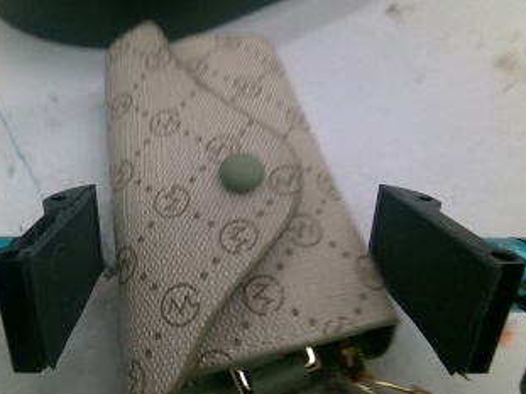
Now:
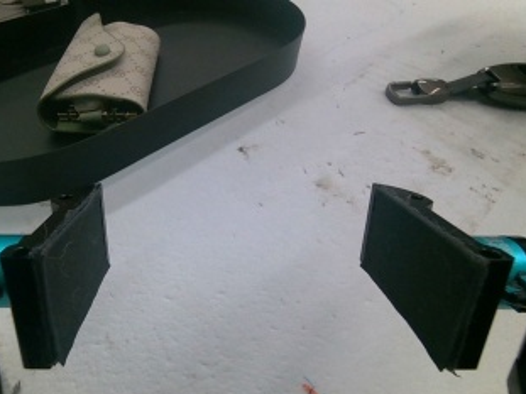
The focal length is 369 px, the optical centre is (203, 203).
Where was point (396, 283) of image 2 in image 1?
on the gripper
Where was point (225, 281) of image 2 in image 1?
[373, 169]
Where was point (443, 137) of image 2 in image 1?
out of view
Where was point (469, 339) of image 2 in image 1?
on the gripper
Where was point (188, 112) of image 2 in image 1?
out of view
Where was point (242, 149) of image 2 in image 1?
[392, 11]
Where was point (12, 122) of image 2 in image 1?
out of view
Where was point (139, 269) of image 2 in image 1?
hidden
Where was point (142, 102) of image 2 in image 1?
out of view
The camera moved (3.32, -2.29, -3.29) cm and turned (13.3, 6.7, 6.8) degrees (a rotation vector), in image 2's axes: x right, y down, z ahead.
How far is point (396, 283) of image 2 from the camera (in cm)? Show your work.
Same point in image 1: it moves with the camera, so can't triangulate
Depth by eye ≈ 9.2 cm
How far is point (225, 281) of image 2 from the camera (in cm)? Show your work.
Same point in image 1: (373, 169)
Lens distortion: small
Without the rotation = (373, 169) rotated by (-13.3, -6.7, -6.8) degrees = (323, 238)
Disparity in x = 323 - 225 = 98 px
Pixels from centre = 323 - 203 = 120 px
Depth = (focal length * move right - pixels from centre * move ahead) / disparity = (369 * 3.32 - 120 * (-3.29)) / 98 = (1225.08 - (-394.8)) / 98 = 1619.88 / 98 = 16.5 cm
